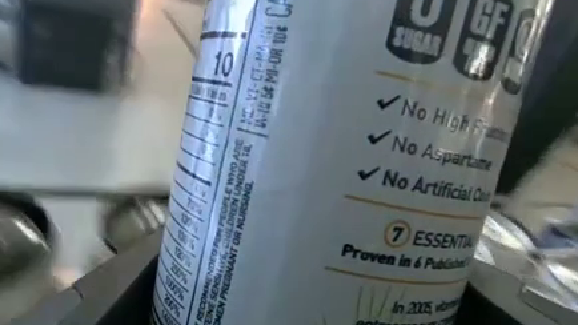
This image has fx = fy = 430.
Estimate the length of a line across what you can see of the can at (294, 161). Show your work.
Actual size: about 5.2 cm
Edge pixels: (181, 141), (490, 198)
Size in pixels = sqrt((490 - 181)^2 + (198 - 141)^2) = 314 px
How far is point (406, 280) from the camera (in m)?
0.064
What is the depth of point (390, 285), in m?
0.063
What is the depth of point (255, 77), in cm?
6.4
